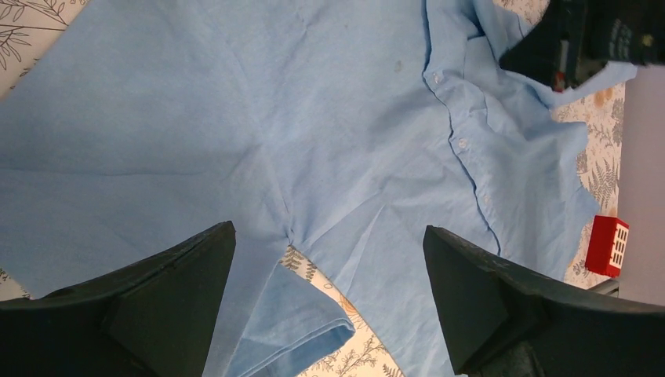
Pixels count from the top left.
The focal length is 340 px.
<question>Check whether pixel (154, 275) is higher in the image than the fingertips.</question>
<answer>no</answer>
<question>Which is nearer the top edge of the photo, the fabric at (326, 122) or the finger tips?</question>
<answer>the fabric at (326, 122)</answer>
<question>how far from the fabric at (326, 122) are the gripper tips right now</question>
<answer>16.1 cm</answer>
